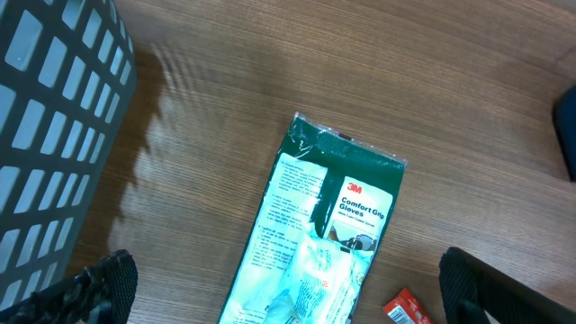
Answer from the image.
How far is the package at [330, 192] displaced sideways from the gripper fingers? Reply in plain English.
The left/right gap between the gripper fingers and the package at [330, 192] measures 4 cm to the right.
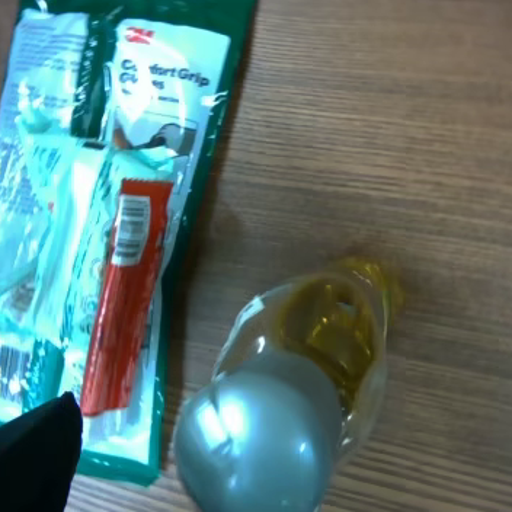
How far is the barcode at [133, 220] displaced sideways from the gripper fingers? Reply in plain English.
The left/right gap between the gripper fingers and the barcode at [133, 220] measures 8 cm to the left.
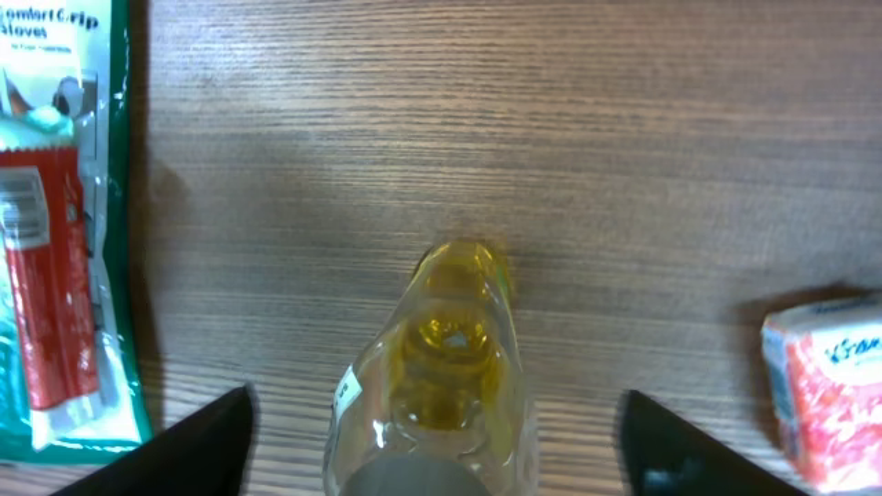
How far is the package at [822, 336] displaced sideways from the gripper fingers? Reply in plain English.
The left/right gap between the gripper fingers and the package at [822, 336] measures 15 cm to the right.
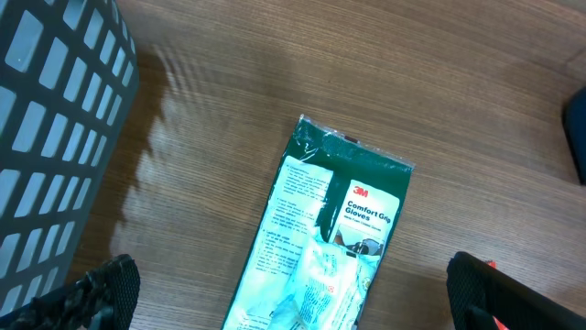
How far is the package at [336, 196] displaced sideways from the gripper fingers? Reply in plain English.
The left/right gap between the gripper fingers and the package at [336, 196] measures 4 cm to the right.
